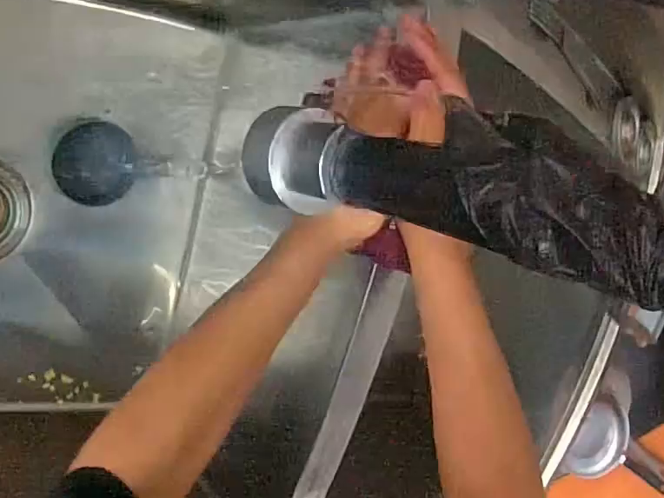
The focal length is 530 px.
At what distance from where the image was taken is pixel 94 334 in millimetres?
587

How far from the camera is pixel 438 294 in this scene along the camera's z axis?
0.363 m

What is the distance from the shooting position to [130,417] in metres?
0.265

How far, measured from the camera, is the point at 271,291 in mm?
323

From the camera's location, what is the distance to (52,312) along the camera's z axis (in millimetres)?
548

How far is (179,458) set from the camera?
0.884 ft

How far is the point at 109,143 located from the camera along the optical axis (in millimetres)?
517

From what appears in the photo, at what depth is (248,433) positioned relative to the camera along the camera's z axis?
404mm

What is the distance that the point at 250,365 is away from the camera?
30.9 centimetres
